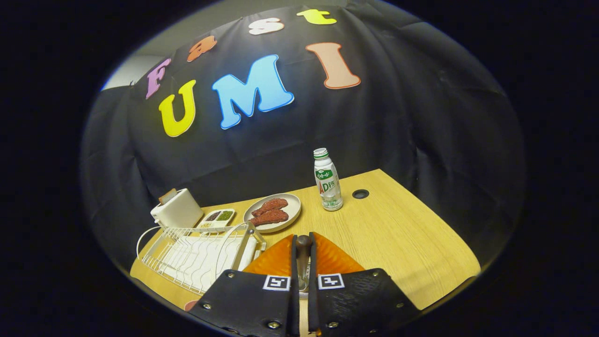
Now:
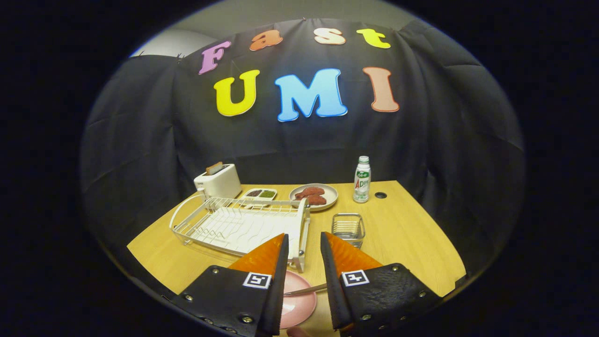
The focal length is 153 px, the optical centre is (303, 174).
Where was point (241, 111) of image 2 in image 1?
[185, 128]
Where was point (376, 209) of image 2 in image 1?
[354, 216]
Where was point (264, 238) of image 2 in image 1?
[216, 272]
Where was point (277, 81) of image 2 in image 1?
[214, 86]
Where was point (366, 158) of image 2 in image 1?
[322, 151]
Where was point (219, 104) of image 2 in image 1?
[165, 125]
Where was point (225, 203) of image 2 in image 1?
[183, 232]
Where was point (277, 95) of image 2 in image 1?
[216, 100]
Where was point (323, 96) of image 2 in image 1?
[262, 88]
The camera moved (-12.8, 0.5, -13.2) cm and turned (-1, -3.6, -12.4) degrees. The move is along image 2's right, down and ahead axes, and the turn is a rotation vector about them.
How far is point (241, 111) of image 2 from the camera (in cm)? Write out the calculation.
In image 1: (185, 128)
Lens distortion: too large to triangulate
Depth ≈ 68.8 cm
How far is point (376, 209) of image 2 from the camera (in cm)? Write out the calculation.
In image 1: (354, 216)
Lens distortion: too large to triangulate
Depth ≈ 46.9 cm
